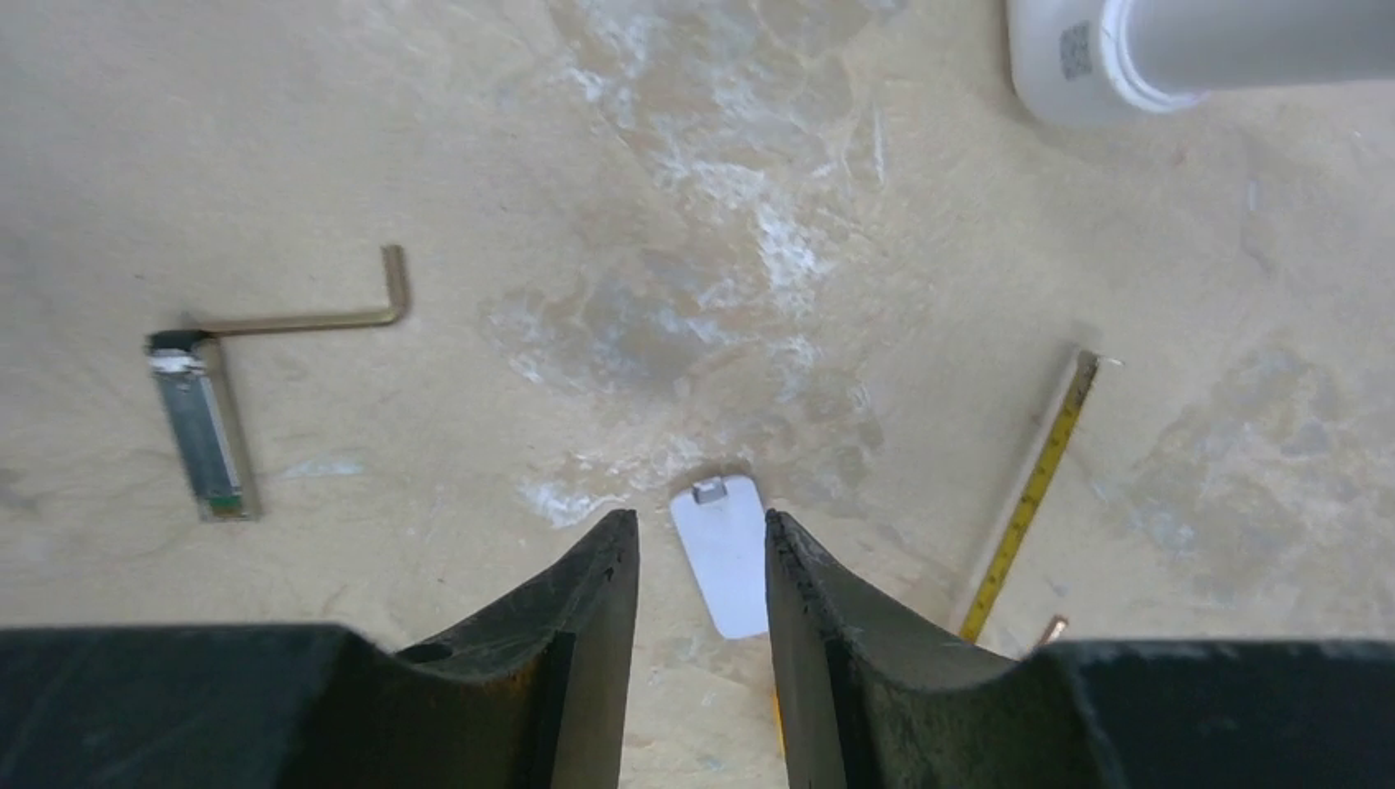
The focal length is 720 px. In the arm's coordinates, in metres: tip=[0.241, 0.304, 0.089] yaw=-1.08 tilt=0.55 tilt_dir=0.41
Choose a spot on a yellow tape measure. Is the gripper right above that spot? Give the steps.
Yellow tape measure: pixel (1088, 362)
Where the gripper would land: (691, 427)
Error right in the image ≈ 0.122 m
Error up in the image ≈ 0.019 m
Image right, in the arm's axes = (cos(yaw), sin(yaw)) = (cos(-1.08), sin(-1.08)) = (0.471, -0.882)
Image up, in the arm's axes = (-sin(yaw), cos(yaw)) = (0.882, 0.471)
Move = error right · image right + error up · image up = 0.122 · (0.471, -0.882) + 0.019 · (0.882, 0.471) = (0.074, -0.099) m
Target = tip + move = (0.241, 0.304) + (0.074, -0.099) = (0.315, 0.205) m
Distance to move = √(0.074² + (-0.099)²) = 0.124 m
Lined up (within 0.02 m)? 0.124 ≥ 0.02, so no
